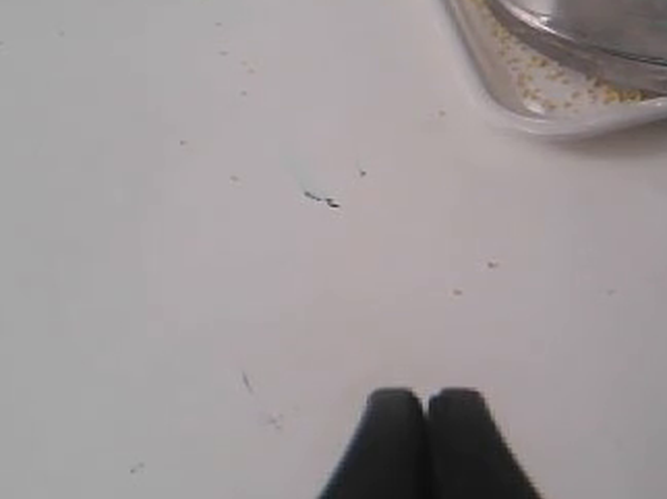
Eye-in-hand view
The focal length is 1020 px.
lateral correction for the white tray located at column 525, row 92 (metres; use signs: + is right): +0.038
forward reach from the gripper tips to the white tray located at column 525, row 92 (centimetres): 24.0
